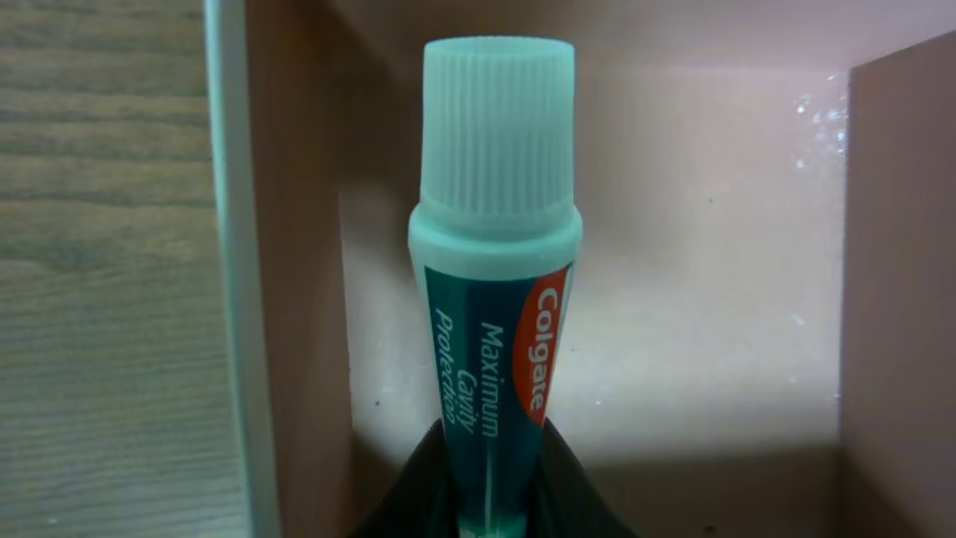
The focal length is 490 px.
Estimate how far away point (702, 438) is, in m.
0.184
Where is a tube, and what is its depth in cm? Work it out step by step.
Pixel: (496, 229)
Edges: (418, 287), (569, 287)
Span in the image = 569 - 418 = 151 px
True span ≈ 1.9 cm
Depth = focal length * true span / span in the image = 490 * 1.9 / 151 = 6.2 cm
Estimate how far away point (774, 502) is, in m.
0.190
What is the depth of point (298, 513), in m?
0.097
